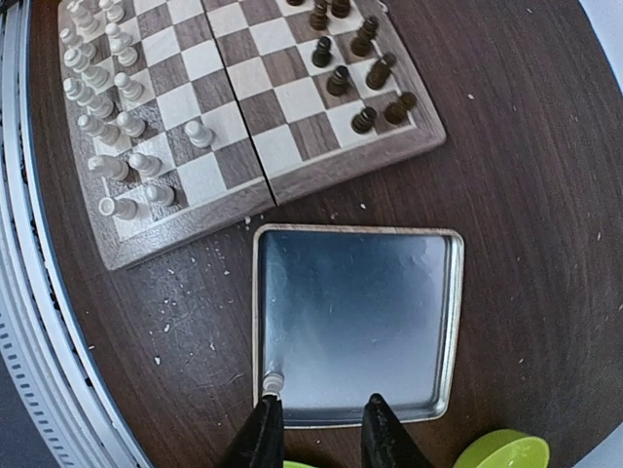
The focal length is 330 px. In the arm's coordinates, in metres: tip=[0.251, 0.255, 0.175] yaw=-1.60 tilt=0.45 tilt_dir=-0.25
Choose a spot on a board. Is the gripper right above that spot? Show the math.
Board: pixel (226, 65)
Spot straight below the gripper: (298, 306)
Gap right in the picture: about -0.055 m
Gap up in the picture: about 0.185 m
Picture right, in the arm's axes = (cos(yaw), sin(yaw)) = (cos(-1.60), sin(-1.60)) = (-0.029, -1.000)
Picture up, in the arm's axes = (-sin(yaw), cos(yaw)) = (1.000, -0.029)
Move = gap right * picture right + gap up * picture up = -0.055 * (-0.029, -1.000) + 0.185 * (1.000, -0.029) = (0.187, 0.050) m
Goal = tip + move = (0.251, 0.255) + (0.187, 0.050) = (0.438, 0.305) m
Distance to move = sqrt(0.187^2 + 0.050^2) = 0.194 m
Lined up (within 0.02 m)? 0.194 >= 0.02, so no
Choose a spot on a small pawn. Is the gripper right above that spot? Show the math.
Small pawn: pixel (200, 136)
Spot straight below the gripper: (298, 306)
Gap right in the picture: about -0.071 m
Gap up in the picture: about 0.127 m
Picture right, in the arm's axes = (cos(yaw), sin(yaw)) = (cos(-1.60), sin(-1.60)) = (-0.029, -1.000)
Picture up, in the arm's axes = (-sin(yaw), cos(yaw)) = (1.000, -0.029)
Move = gap right * picture right + gap up * picture up = -0.071 * (-0.029, -1.000) + 0.127 * (1.000, -0.029) = (0.129, 0.067) m
Goal = tip + move = (0.251, 0.255) + (0.129, 0.067) = (0.380, 0.322) m
Distance to move = sqrt(0.129^2 + 0.067^2) = 0.145 m
Lined up (within 0.02 m)? 0.145 >= 0.02, so no
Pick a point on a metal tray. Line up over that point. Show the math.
Metal tray: pixel (357, 304)
Spot straight below the gripper: (298, 306)
Gap right in the picture: about 0.046 m
Gap up in the picture: about 0.000 m
Picture right, in the arm's axes = (cos(yaw), sin(yaw)) = (cos(-1.60), sin(-1.60)) = (-0.029, -1.000)
Picture up, in the arm's axes = (-sin(yaw), cos(yaw)) = (1.000, -0.029)
Move = gap right * picture right + gap up * picture up = 0.046 * (-0.029, -1.000) + 0.000 * (1.000, -0.029) = (-0.001, -0.046) m
Goal = tip + move = (0.251, 0.255) + (-0.001, -0.046) = (0.250, 0.209) m
Distance to move = sqrt((-0.001)^2 + (-0.046)^2) = 0.046 m
Lined up already (within 0.02 m)? 0.046 >= 0.02, so no
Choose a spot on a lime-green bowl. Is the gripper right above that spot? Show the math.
Lime-green bowl: pixel (509, 443)
Spot straight below the gripper: (298, 306)
Gap right in the picture: about 0.183 m
Gap up in the picture: about -0.137 m
Picture right, in the arm's axes = (cos(yaw), sin(yaw)) = (cos(-1.60), sin(-1.60)) = (-0.029, -1.000)
Picture up, in the arm's axes = (-sin(yaw), cos(yaw)) = (1.000, -0.029)
Move = gap right * picture right + gap up * picture up = 0.183 * (-0.029, -1.000) + (-0.137) * (1.000, -0.029) = (-0.142, -0.179) m
Goal = tip + move = (0.251, 0.255) + (-0.142, -0.179) = (0.109, 0.076) m
Distance to move = sqrt((-0.142)^2 + (-0.179)^2) = 0.228 m
Lined up (within 0.02 m)? 0.228 >= 0.02, so no
